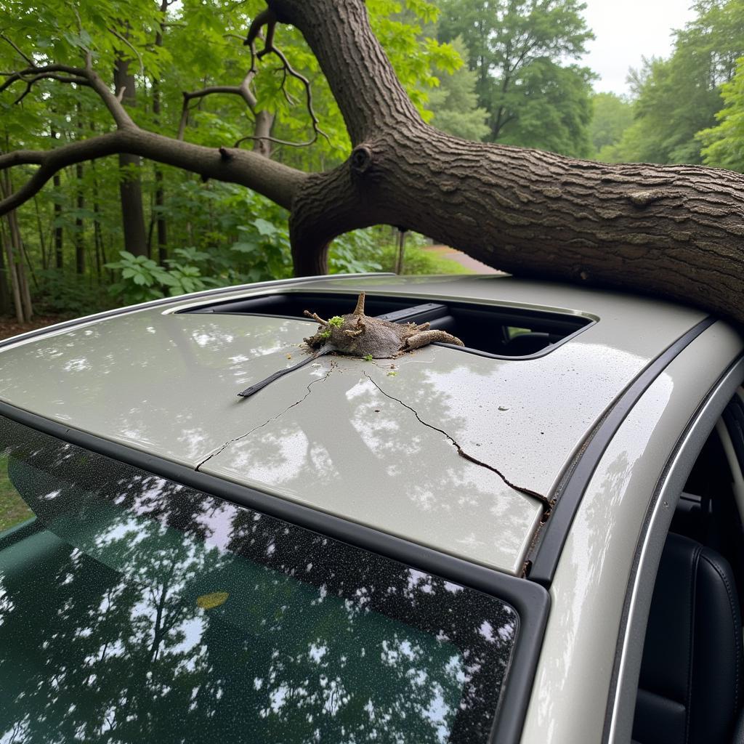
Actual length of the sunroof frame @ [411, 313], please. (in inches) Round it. 33 in
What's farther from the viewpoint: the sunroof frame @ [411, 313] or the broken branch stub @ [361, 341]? the sunroof frame
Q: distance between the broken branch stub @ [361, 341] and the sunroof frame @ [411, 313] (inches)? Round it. 9 in
